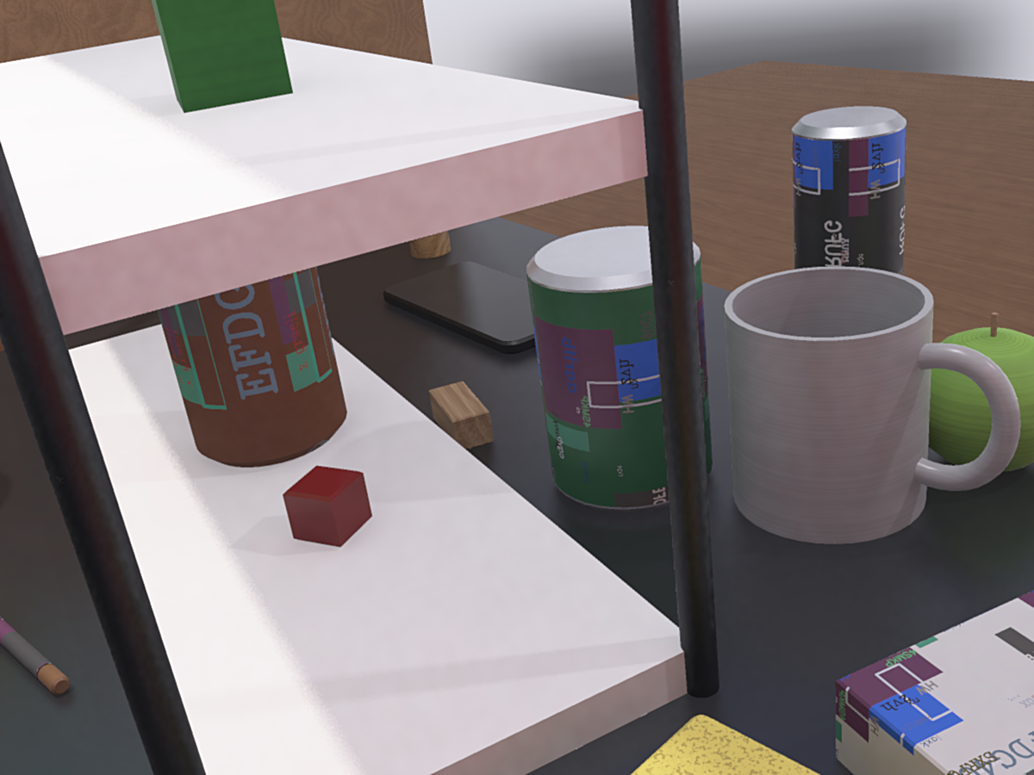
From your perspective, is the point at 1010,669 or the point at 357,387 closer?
the point at 1010,669

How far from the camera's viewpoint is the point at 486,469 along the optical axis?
0.49 m

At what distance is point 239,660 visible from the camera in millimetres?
390

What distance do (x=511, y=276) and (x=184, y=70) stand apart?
400 millimetres

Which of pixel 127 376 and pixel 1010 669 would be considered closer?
pixel 1010 669

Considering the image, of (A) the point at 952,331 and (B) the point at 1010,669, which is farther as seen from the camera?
(A) the point at 952,331

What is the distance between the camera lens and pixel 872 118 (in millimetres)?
517

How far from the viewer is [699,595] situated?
351 millimetres

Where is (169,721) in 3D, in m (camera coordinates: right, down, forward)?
(-0.087, 0.084, 0.273)

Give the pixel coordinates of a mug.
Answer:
(845,404)

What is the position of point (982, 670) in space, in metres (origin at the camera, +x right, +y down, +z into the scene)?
(0.136, 0.083, 0.319)

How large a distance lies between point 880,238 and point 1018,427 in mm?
148

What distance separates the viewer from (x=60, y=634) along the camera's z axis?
0.45m

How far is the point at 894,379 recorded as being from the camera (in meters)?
0.41

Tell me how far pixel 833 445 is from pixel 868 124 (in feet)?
0.57

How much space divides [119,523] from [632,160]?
0.521 feet

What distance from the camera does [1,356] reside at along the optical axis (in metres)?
0.77

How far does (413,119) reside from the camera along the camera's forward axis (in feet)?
1.04
